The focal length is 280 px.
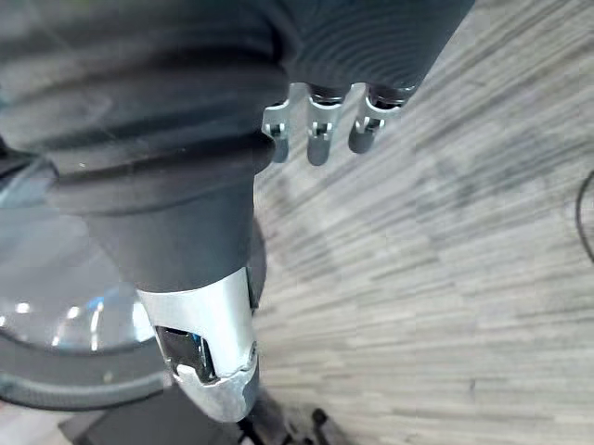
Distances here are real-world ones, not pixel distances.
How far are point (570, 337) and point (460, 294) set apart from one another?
19.0cm

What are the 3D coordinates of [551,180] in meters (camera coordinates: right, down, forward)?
(0.405, -0.080, 0.435)

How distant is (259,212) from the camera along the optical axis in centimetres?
83.9

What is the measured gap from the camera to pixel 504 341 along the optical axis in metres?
0.590

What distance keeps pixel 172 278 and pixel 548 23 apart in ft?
1.802

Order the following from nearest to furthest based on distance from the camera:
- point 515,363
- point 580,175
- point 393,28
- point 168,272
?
point 393,28 < point 168,272 < point 580,175 < point 515,363

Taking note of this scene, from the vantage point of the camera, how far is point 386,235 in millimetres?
633

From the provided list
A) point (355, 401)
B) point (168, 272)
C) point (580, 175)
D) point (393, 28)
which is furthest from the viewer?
point (355, 401)

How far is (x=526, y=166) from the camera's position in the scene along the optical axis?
44.6cm

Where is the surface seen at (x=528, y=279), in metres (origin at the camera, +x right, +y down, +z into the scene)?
(0.435, 0.087, 0.514)

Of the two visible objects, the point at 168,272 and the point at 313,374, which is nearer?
the point at 168,272

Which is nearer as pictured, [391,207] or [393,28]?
[393,28]

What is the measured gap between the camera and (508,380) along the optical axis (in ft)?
2.048

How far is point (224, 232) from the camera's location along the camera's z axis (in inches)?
2.80

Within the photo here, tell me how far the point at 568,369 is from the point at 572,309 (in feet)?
0.476

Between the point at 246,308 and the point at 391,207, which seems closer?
the point at 246,308

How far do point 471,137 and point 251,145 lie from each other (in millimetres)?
532

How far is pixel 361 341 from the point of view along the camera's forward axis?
2.760 ft

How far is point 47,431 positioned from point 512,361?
5.305ft

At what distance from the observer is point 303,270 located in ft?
2.763

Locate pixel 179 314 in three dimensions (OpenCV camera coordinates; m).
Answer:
(-0.033, 0.025, 0.084)

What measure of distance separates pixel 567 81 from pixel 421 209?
272 mm

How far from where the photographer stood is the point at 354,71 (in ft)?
0.210
